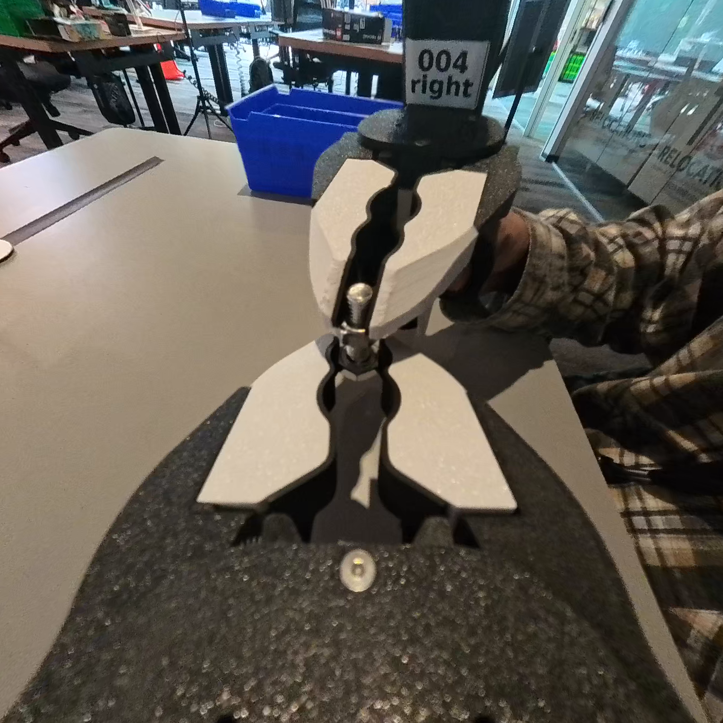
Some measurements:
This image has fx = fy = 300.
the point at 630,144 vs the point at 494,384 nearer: the point at 494,384
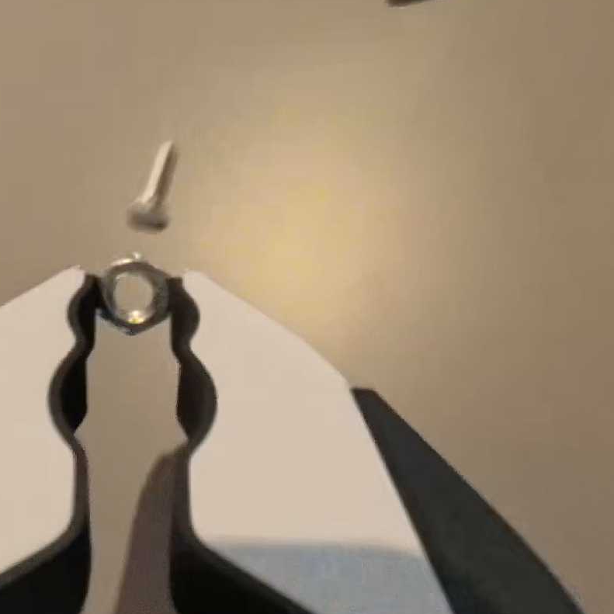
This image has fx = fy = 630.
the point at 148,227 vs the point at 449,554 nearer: the point at 449,554
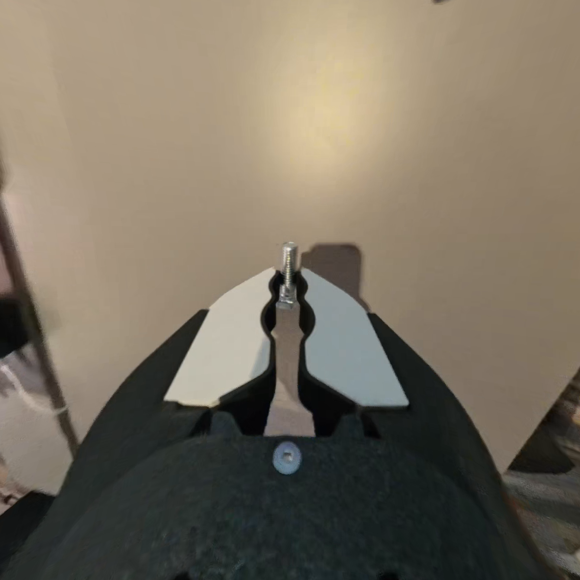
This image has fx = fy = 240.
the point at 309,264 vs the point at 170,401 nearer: the point at 170,401
